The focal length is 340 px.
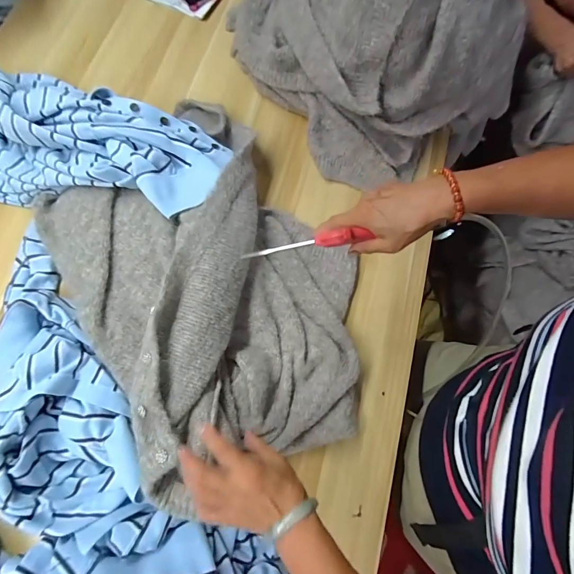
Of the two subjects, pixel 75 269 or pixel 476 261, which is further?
pixel 476 261

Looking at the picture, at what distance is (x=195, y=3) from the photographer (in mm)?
761

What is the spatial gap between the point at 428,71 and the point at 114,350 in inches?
25.83

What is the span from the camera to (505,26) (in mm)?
584

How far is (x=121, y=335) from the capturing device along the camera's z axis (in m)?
0.510

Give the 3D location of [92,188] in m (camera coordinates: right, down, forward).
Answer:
(-0.307, -0.155, 0.541)

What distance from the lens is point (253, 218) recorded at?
0.561m

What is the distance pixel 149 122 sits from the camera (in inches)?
22.07

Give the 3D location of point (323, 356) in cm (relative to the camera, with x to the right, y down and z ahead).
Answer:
(5.6, 10.6, 52.6)

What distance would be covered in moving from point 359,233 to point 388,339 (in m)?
0.254

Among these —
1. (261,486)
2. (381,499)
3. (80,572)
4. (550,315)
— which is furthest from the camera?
(381,499)

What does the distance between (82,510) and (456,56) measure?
2.843 feet

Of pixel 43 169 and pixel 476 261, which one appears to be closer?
pixel 43 169

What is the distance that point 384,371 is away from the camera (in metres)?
0.573

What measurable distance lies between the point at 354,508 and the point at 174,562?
25.8 cm

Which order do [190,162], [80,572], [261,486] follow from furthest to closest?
1. [190,162]
2. [80,572]
3. [261,486]

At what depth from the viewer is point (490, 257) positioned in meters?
1.038

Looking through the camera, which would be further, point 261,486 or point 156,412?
point 156,412

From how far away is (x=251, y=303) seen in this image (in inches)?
20.67

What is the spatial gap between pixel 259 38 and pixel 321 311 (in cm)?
54.2

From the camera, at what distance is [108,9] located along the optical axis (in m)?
1.006

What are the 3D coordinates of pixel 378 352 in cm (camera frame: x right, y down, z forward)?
(15.6, 11.2, 58.2)

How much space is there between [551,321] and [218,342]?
14.37 inches
